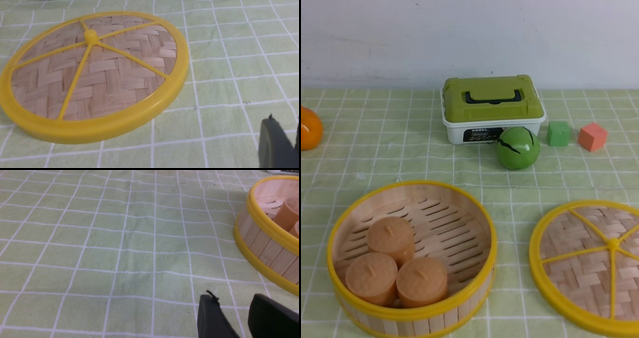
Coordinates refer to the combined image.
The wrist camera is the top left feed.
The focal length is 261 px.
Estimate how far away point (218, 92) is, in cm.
29.5
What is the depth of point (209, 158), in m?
0.238
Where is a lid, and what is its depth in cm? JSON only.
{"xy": [93, 73], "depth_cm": 28.0}
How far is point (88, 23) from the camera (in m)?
0.361
